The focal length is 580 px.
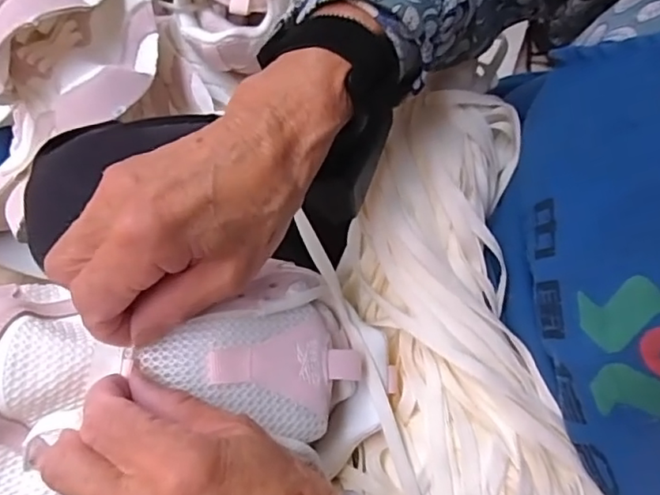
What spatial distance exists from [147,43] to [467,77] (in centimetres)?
27.6

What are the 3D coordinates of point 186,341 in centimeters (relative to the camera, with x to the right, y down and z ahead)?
(-6.7, 4.4, 26.6)

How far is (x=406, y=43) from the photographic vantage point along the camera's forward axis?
27.7 centimetres

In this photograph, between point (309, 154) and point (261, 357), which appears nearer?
point (309, 154)

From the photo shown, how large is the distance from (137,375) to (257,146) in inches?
4.38

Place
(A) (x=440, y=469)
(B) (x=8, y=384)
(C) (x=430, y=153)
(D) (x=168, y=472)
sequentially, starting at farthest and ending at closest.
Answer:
1. (C) (x=430, y=153)
2. (A) (x=440, y=469)
3. (B) (x=8, y=384)
4. (D) (x=168, y=472)

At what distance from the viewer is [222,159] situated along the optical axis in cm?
23.1

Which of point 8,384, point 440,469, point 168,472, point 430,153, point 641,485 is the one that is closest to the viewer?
point 168,472

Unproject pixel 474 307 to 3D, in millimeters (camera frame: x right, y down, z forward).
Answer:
(79, 33, 327)

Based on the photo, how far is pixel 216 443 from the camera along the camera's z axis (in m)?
0.211

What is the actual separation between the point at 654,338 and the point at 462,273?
0.112 meters

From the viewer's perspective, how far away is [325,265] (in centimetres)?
33.7

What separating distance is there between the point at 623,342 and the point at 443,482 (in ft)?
0.372

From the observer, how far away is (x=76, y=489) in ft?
0.659

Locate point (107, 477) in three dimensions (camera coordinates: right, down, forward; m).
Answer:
(-0.080, 0.083, 0.204)

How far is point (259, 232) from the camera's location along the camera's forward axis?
23.7cm

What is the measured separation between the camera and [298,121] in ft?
0.802

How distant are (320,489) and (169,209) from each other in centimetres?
12.4

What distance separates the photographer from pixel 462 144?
1.143 ft

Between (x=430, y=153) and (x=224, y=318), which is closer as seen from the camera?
(x=224, y=318)

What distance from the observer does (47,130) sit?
491 millimetres

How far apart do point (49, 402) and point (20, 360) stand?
24mm

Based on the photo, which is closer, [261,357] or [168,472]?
[168,472]
